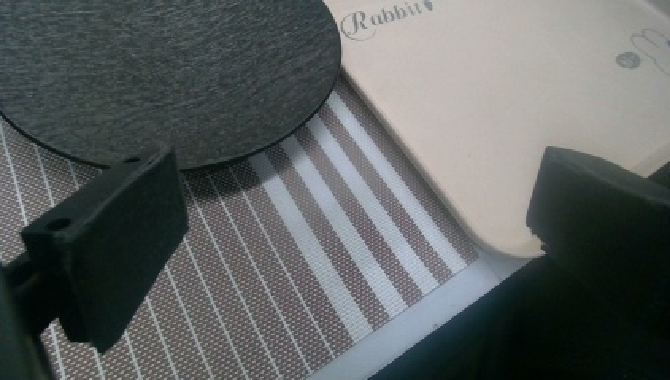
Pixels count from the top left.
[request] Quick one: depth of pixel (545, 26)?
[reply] Approximately 318 millimeters.
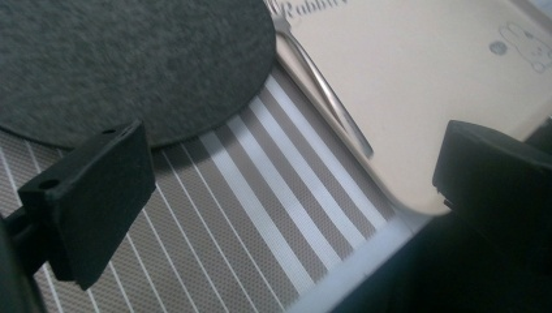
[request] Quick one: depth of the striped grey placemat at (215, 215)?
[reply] Approximately 170 millimeters.
